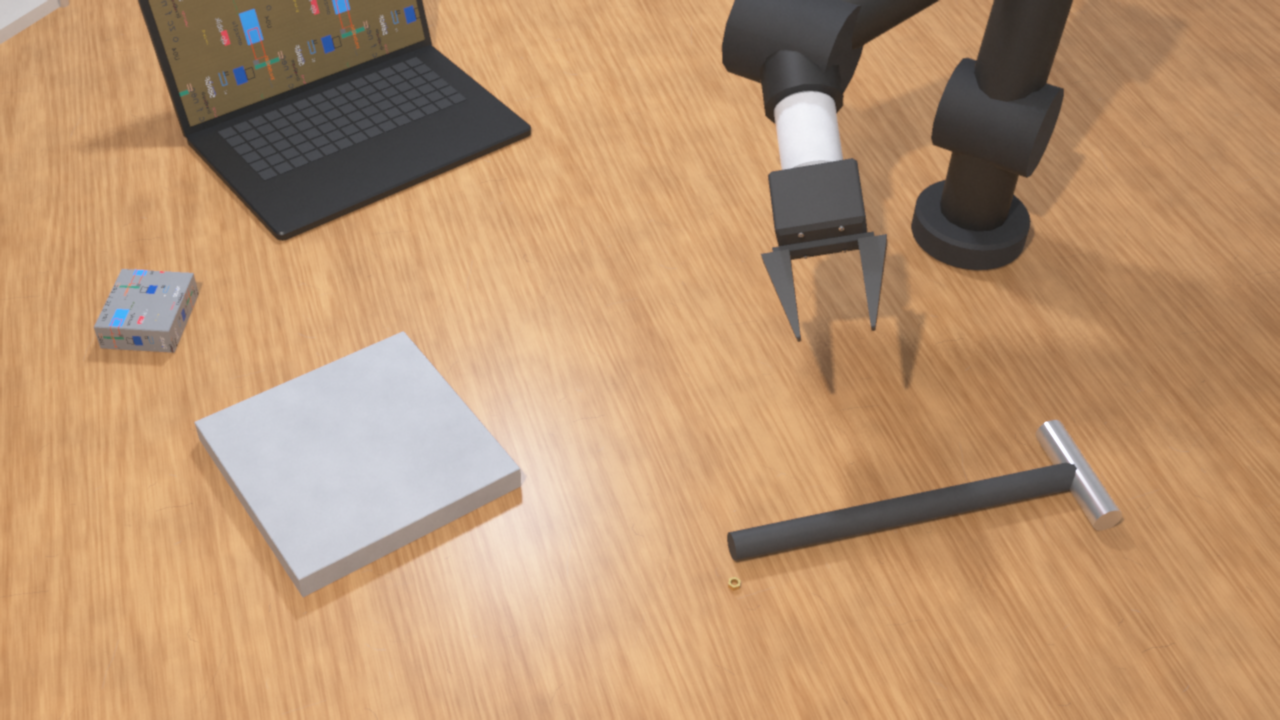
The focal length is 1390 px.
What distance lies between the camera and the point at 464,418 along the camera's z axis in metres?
1.258

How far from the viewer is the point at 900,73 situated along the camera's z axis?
5.667 ft

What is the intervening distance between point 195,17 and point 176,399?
47.5 centimetres

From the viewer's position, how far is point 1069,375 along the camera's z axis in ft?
4.454

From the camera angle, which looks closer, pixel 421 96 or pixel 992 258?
pixel 992 258

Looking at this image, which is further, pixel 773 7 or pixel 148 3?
pixel 148 3

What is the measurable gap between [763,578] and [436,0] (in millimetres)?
989

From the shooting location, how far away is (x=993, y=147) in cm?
136.6

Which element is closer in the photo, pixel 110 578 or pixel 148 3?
pixel 110 578

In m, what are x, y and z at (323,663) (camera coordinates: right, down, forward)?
(-0.251, 0.241, 1.101)

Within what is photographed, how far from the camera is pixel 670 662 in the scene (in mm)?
1112

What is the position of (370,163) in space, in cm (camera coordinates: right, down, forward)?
(-29.9, -21.8, 154.4)

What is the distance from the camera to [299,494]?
1.190 metres

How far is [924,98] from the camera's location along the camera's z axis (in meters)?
1.690

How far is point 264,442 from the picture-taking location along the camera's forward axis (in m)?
1.231

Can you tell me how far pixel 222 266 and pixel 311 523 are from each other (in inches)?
15.17

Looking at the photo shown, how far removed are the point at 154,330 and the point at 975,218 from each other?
0.828 metres
